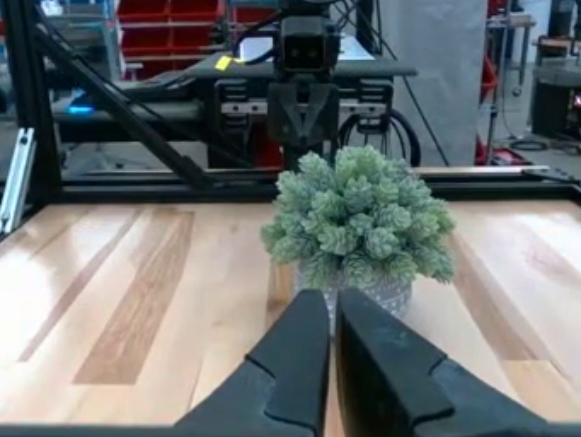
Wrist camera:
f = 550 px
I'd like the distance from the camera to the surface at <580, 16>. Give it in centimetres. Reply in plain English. In this image, the depth of the surface at <580, 16> is roughly 486.6 centimetres.
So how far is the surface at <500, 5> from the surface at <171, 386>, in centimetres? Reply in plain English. In the real scene, the surface at <500, 5> and the surface at <171, 386> are separated by 244.3 centimetres, point to point.
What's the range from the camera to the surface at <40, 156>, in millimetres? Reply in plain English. Seen from the camera, the surface at <40, 156> lies at a depth of 745 millimetres.
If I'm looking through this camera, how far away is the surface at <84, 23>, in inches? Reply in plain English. In camera coordinates, the surface at <84, 23> has a depth of 150.2 inches.
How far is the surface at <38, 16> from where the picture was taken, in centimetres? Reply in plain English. The surface at <38, 16> has a depth from the camera of 69.4 centimetres.
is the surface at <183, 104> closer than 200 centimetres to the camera Yes.
